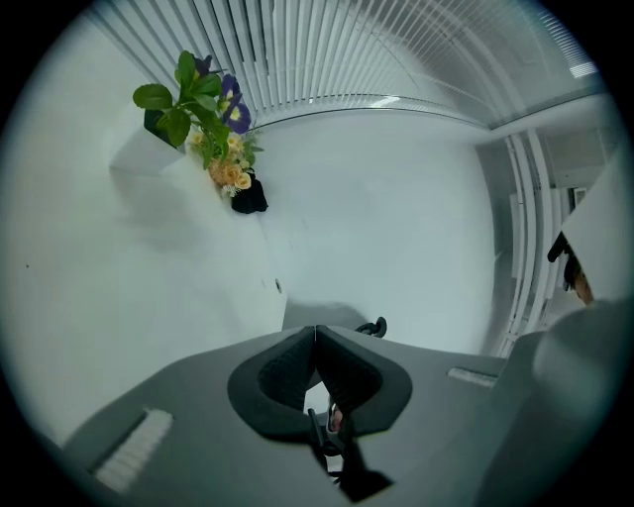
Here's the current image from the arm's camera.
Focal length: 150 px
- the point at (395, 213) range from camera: 74.9 cm
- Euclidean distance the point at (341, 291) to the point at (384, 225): 42.2 cm
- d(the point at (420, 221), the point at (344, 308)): 67.7 cm
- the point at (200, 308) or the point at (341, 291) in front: the point at (200, 308)
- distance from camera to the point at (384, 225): 74.9 cm
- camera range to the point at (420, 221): 77.6 cm
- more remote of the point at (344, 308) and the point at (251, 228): the point at (344, 308)
